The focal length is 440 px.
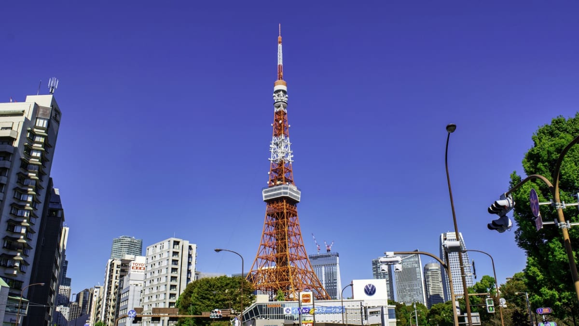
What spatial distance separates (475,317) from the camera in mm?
29875

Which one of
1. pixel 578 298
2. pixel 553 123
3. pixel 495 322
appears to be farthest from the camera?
pixel 495 322

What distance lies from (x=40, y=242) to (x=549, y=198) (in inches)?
3025

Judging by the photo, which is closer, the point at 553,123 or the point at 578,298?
the point at 578,298

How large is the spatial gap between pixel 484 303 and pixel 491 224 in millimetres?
58874

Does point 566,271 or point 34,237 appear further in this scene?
point 34,237

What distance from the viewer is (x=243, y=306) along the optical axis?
7444 centimetres

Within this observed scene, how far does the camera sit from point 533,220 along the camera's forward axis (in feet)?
87.4

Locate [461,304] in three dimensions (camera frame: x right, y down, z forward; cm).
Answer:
(2830, 2340, 7219)

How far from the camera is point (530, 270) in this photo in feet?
88.9

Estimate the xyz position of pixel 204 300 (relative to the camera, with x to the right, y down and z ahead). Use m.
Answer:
(-13.73, 22.21, 70.94)

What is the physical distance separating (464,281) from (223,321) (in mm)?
55028

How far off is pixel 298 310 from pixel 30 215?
146 feet

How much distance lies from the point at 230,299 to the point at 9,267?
104ft

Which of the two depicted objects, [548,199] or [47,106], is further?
[47,106]

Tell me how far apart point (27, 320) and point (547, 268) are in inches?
3076

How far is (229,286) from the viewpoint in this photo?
237 feet

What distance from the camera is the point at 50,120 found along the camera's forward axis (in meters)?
70.9

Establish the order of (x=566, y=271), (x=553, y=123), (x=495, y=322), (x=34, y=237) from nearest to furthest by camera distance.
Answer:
(x=566, y=271) < (x=553, y=123) < (x=495, y=322) < (x=34, y=237)

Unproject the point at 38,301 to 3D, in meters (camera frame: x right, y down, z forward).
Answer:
(-45.47, 25.12, 79.38)

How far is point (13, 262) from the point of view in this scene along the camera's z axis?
6128 cm

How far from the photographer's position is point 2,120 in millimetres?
64000

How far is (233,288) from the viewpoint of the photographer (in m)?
72.2
